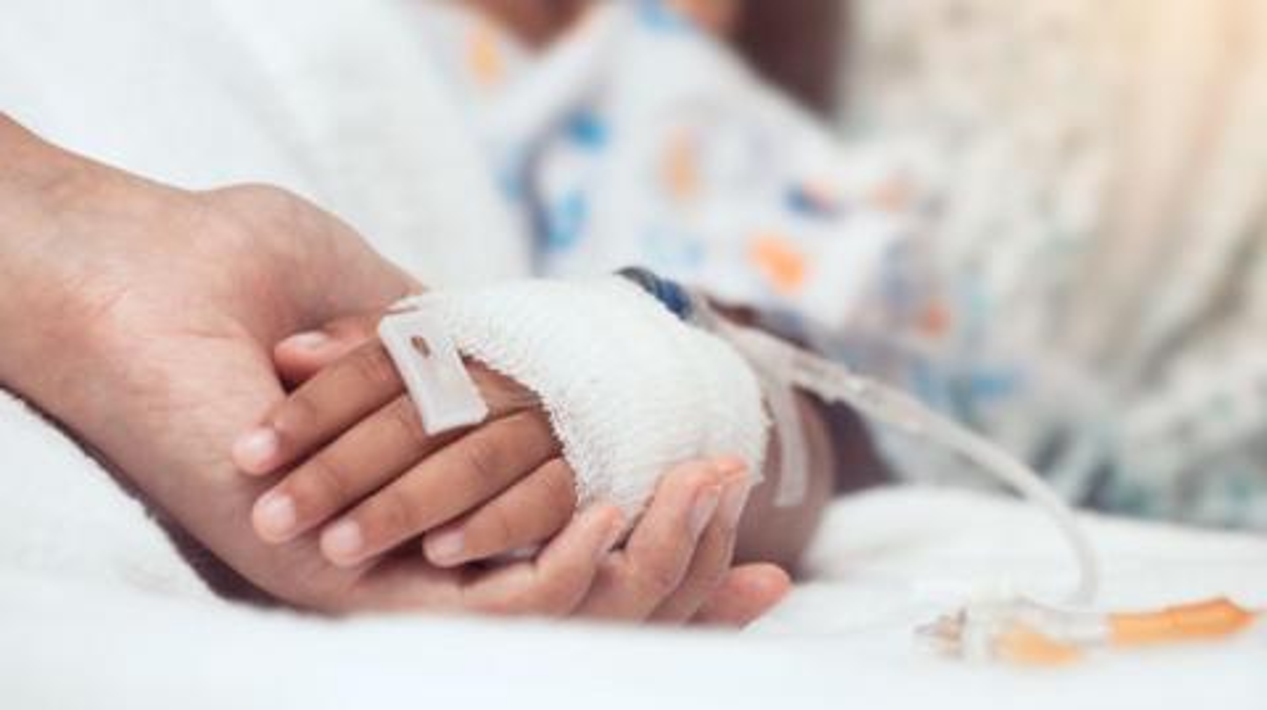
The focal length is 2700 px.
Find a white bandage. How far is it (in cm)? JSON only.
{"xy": [611, 378], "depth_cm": 56.7}
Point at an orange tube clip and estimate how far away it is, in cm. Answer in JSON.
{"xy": [1181, 624], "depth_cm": 53.1}
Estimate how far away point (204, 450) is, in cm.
55.5
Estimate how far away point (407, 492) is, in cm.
53.5
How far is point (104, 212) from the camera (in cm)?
59.0
